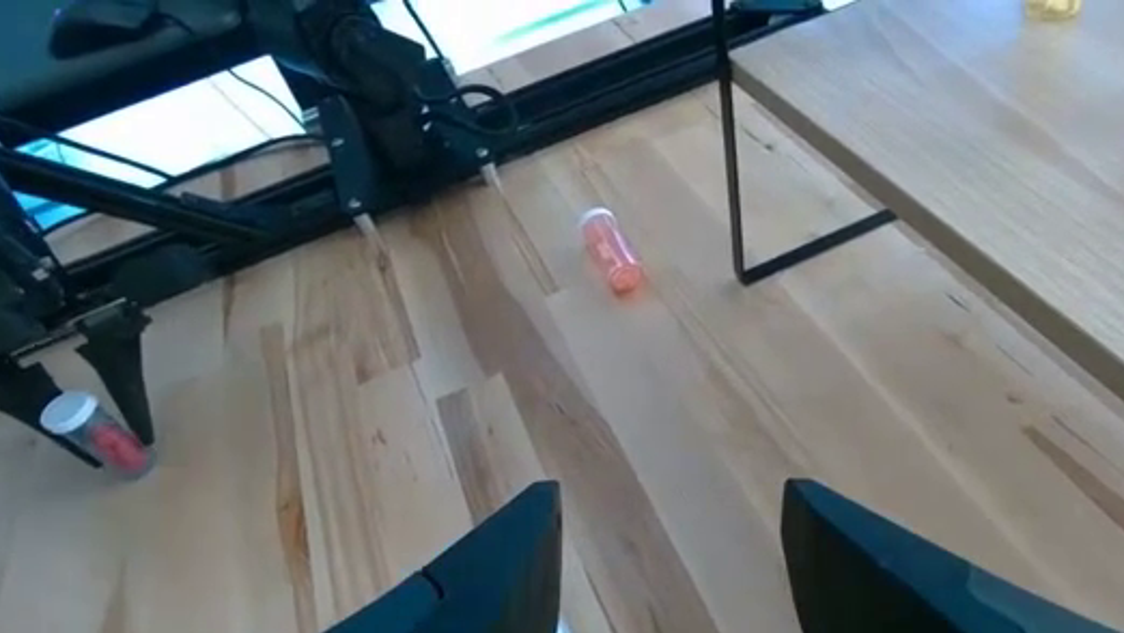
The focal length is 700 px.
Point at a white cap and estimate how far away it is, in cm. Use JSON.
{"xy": [69, 410], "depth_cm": 39.0}
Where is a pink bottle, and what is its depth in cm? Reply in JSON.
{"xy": [610, 248], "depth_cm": 46.1}
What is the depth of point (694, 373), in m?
0.40
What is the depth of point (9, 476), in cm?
44.7
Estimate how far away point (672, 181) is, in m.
0.52
